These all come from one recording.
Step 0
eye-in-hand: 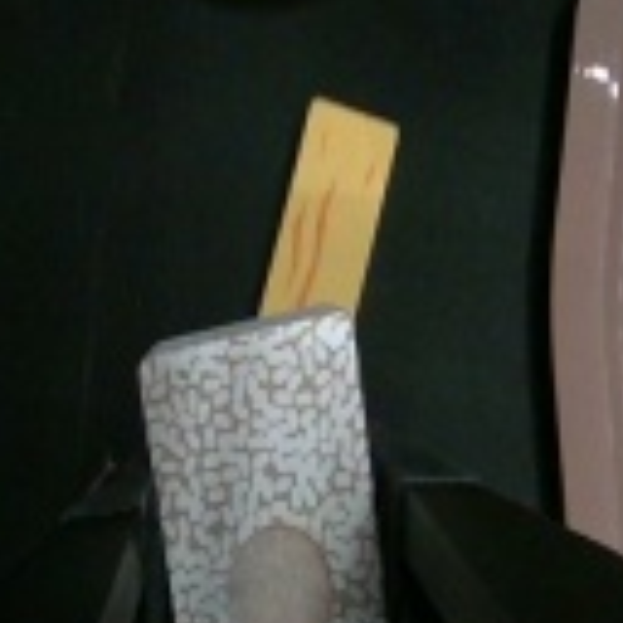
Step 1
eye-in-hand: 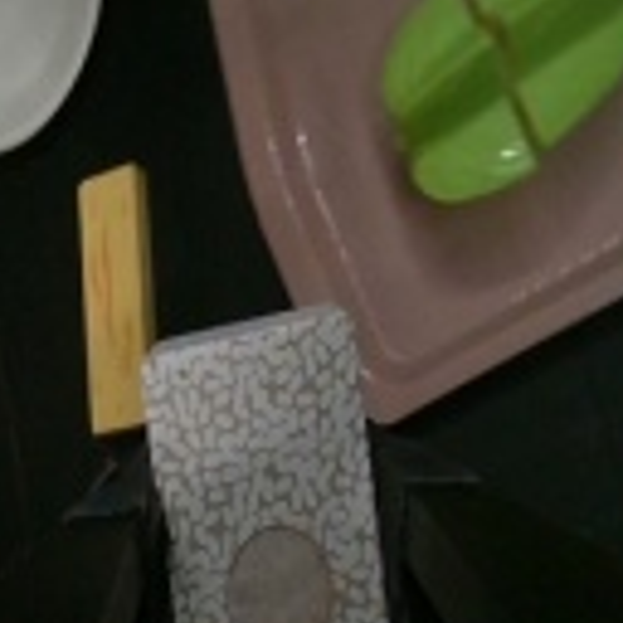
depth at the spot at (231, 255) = 293 mm
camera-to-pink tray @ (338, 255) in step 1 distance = 266 mm
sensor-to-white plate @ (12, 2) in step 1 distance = 353 mm
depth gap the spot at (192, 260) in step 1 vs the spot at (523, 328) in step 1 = 62 mm
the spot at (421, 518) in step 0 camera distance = 108 mm
